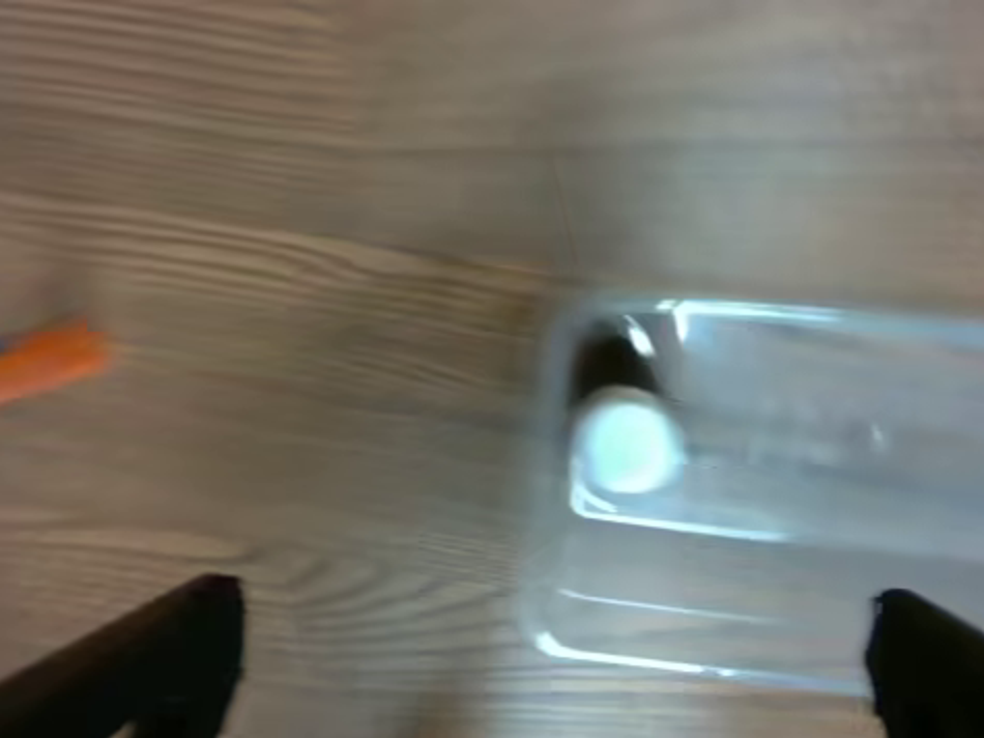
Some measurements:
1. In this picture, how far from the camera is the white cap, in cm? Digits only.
20.2
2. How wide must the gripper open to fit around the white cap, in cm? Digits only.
3.3
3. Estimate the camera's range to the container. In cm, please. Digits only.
31.6
